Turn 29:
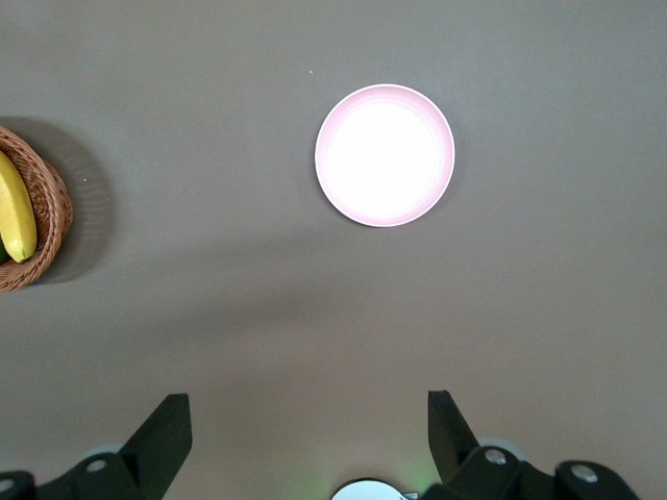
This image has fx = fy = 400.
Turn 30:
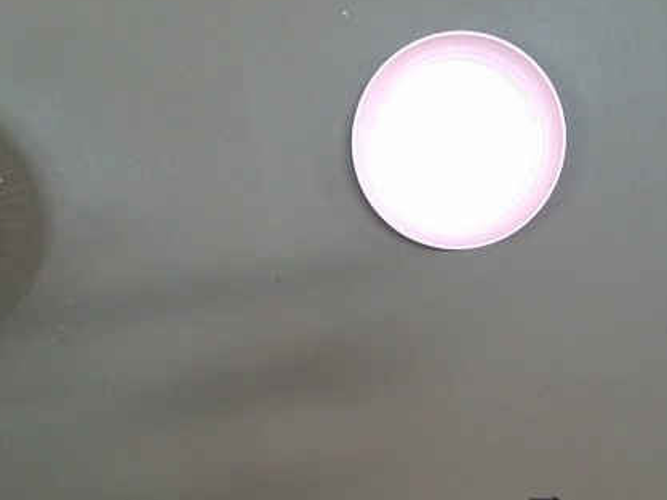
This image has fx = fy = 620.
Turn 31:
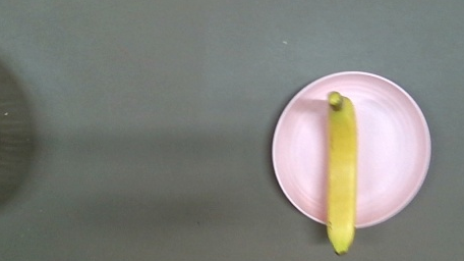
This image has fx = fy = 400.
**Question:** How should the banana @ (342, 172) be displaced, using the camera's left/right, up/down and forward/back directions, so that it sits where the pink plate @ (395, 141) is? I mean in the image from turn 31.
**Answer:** Right 0.070 meters; up 0.040 meters; forward 0.007 meters

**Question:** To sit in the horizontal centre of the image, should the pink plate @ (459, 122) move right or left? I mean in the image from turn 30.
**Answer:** Left

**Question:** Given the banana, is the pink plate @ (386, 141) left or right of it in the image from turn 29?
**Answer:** Right

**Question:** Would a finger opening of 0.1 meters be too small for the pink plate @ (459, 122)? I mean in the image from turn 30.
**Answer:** Yes

